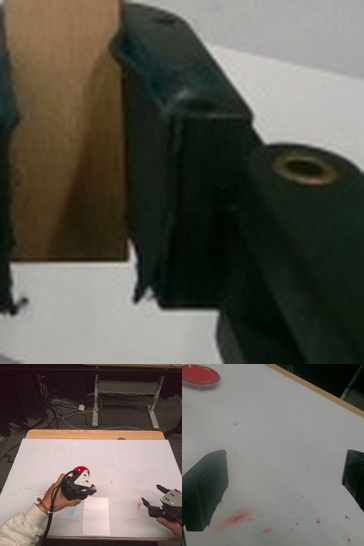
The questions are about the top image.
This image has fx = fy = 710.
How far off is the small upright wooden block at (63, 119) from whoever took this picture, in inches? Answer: 3.9
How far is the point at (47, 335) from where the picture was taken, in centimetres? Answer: 18.2
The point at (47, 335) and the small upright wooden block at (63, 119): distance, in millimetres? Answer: 97
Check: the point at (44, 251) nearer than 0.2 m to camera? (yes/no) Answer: yes
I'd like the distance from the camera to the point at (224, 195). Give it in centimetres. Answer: 8.8
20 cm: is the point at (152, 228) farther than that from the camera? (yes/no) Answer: no
